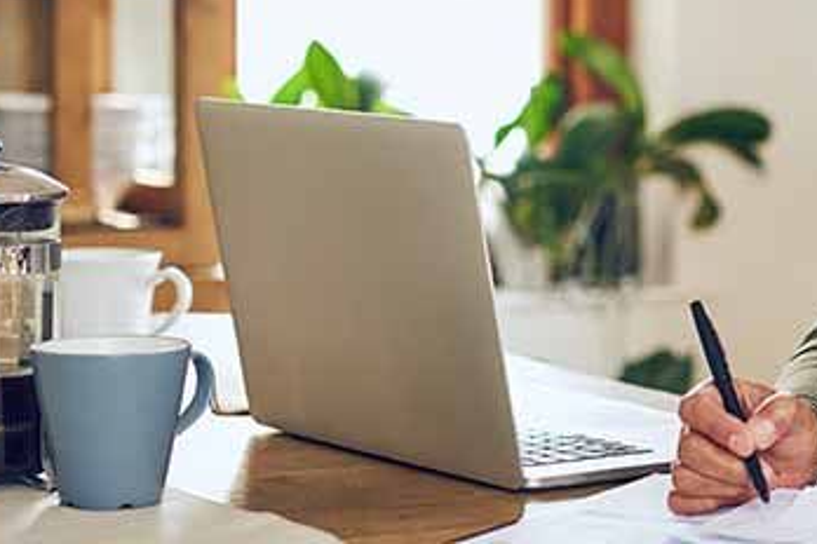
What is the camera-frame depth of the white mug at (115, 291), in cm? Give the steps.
Edge pixels: (55, 291), (193, 291)
Physical span across the view ≈ 11.3 cm
Span in the image = 193 - 55 = 138 px
Focal length ≈ 2470 px
Depth = focal length · physical span / span in the image = 2470 · 11.3 / 138 = 202.3 cm
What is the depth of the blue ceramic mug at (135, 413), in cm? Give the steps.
Edge pixels: (34, 390), (215, 390)
Physical span across the view ≈ 11.7 cm
Span in the image = 215 - 34 = 181 px
Depth = focal length · physical span / span in the image = 2470 · 11.7 / 181 = 159.7 cm
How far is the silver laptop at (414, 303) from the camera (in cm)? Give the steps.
Edge pixels: (244, 396), (671, 396)
Physical span across the view ≈ 31.0 cm
Span in the image = 671 - 244 = 427 px
Depth = focal length · physical span / span in the image = 2470 · 31.0 / 427 = 179.3 cm
